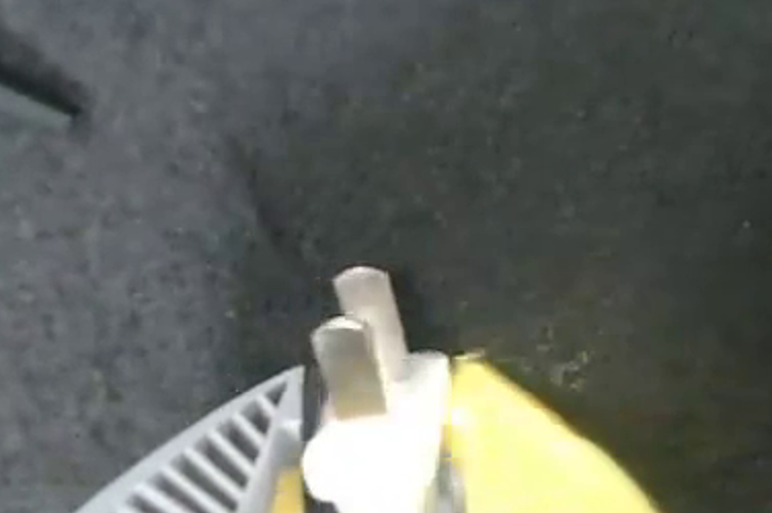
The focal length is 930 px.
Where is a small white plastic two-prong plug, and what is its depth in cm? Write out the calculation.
Position in the image: (387, 507)
Endpoints: (305, 475), (446, 465)
Apparent size = √((446 - 305)² + (475 - 465)²) = 141 px
Real size ≈ 1.7 cm
Depth = focal length × real size / apparent size = 930 × 1.7 / 141 = 11.2 cm
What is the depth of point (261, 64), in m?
0.11
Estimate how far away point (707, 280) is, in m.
0.12
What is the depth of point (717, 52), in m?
0.11
